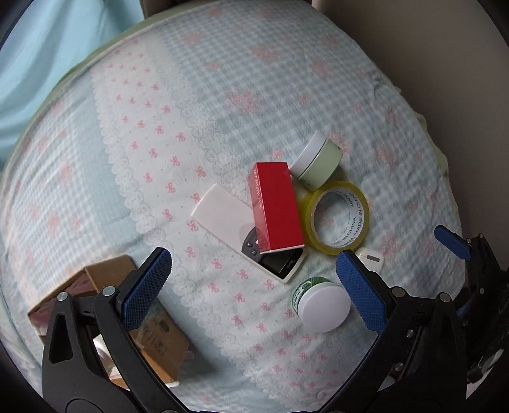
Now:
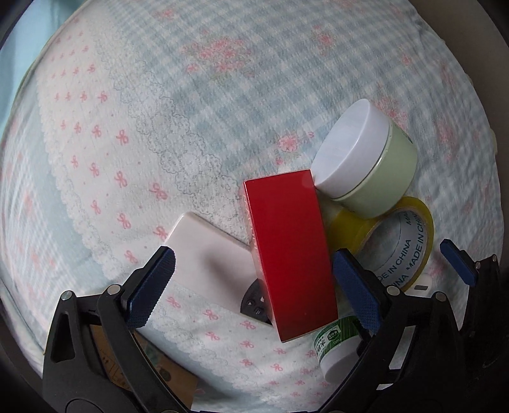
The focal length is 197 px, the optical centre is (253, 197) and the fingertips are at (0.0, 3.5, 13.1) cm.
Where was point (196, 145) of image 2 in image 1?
[227, 149]
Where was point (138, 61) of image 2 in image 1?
[193, 93]
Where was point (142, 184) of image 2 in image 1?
[190, 166]
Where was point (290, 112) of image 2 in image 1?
[279, 138]
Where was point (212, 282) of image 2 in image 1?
[224, 232]
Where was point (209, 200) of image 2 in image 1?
[231, 179]
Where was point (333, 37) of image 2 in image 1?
[309, 97]
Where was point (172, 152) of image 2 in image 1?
[213, 151]
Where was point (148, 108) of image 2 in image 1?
[200, 123]
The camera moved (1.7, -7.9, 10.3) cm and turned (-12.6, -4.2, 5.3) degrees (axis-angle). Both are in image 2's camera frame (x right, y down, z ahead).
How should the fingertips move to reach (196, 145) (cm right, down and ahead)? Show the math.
Same point in image 1: (227, 149)
Lens distortion: small
Without the rotation = (227, 149) rotated by (12.6, 4.2, -5.3) degrees = (233, 103)
Shift in y = 103 - 145 = -42 px
Pixels from centre = 103 - 197 = -94 px
Depth = (focal length · move down - pixels from centre · move ahead) / shift = (197 · (-7.9) - (-94) · 10.3) / (-42) = (-1556.3 - (-968.2)) / (-42) = -588.1 / (-42) = 14.0 cm
Right of the camera ≈ -4.3 cm
Down from the camera ≈ -4.0 cm
From the fingertips = (right, down, depth) - fingertips = (-4.3, -4.0, 14.0) - (0.0, 3.5, 13.1) = (-4.3, -7.5, 0.9) cm
Between the fingers? no
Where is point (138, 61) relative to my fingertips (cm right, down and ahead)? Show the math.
Same point in image 1: (193, 93)
Lens distortion: too large to triangulate
Depth by eye ≈ 12.8 cm
Right of the camera ≈ -10.9 cm
Down from the camera ≈ -13.0 cm
From the fingertips = (right, down, depth) - fingertips = (-10.9, -13.0, 12.8) - (0.0, 3.5, 13.1) = (-10.9, -16.5, -0.3) cm
Between the fingers? no
